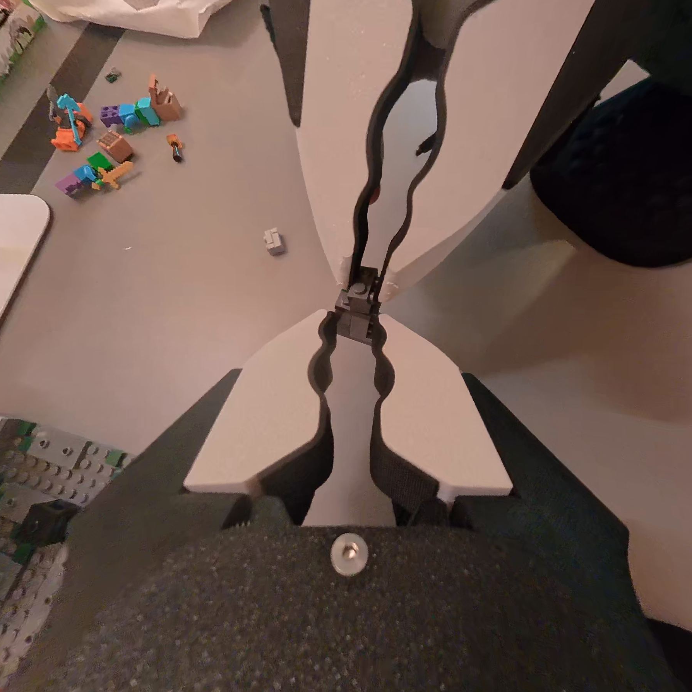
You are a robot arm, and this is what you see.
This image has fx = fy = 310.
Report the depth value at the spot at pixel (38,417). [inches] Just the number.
8.0
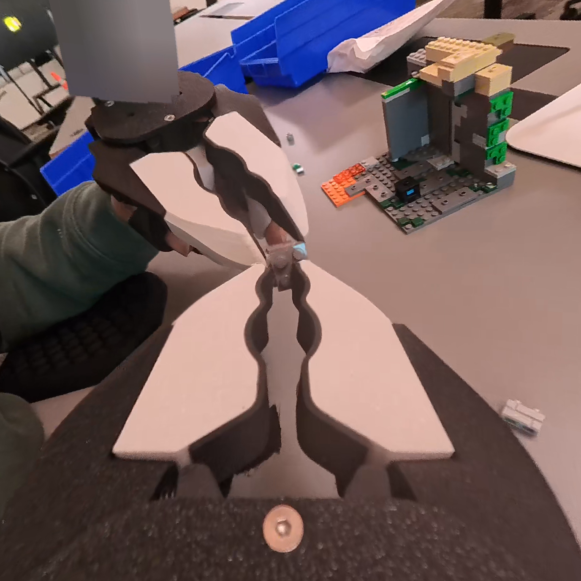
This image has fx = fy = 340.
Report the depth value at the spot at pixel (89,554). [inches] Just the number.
1.8
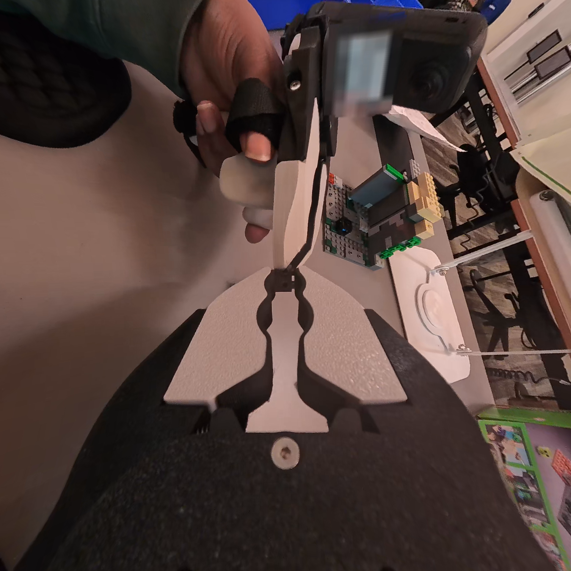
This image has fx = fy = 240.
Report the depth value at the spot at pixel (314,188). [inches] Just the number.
6.3
